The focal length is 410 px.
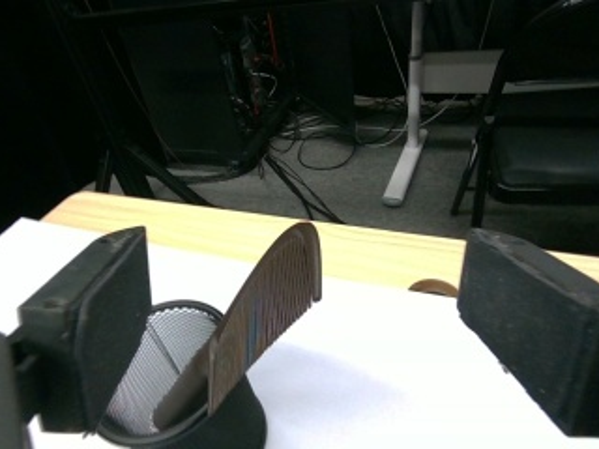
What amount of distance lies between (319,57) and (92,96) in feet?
3.145

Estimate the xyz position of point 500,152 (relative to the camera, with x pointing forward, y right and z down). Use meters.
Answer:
(0.889, 0.422, -0.152)

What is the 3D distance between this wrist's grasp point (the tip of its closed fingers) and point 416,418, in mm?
221

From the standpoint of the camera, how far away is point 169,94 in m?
1.568

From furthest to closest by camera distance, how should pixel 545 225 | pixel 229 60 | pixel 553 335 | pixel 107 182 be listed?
pixel 229 60, pixel 107 182, pixel 545 225, pixel 553 335

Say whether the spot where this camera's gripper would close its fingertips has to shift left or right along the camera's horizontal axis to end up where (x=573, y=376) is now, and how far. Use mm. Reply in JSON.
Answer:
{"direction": "right", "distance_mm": 43}

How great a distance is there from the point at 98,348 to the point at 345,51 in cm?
172.8

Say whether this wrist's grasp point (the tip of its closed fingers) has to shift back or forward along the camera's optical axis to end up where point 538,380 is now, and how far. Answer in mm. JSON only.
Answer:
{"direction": "back", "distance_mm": 37}

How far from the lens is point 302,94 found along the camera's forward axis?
6.681ft

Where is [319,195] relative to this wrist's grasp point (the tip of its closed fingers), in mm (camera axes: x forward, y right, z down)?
(1461, 72, -118)

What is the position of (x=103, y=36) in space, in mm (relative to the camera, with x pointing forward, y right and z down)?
(1269, -636, -612)

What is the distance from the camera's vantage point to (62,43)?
3.883 feet

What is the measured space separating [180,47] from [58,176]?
2.127 ft

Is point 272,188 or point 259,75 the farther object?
point 259,75

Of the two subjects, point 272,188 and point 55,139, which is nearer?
point 55,139

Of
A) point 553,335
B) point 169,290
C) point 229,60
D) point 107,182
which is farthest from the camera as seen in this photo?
point 229,60

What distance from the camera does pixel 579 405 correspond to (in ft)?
0.224

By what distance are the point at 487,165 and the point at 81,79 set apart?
1.214 meters

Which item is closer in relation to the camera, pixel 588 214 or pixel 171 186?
pixel 588 214

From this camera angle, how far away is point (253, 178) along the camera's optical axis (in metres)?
1.733

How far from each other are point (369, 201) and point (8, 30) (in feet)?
4.248

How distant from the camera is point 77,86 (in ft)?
4.304

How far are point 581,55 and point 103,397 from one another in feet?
2.653

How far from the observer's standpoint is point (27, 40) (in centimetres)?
123.4

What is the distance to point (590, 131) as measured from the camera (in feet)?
2.913

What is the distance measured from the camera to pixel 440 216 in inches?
54.91

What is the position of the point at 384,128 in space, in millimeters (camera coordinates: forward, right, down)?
(1902, 387, -443)
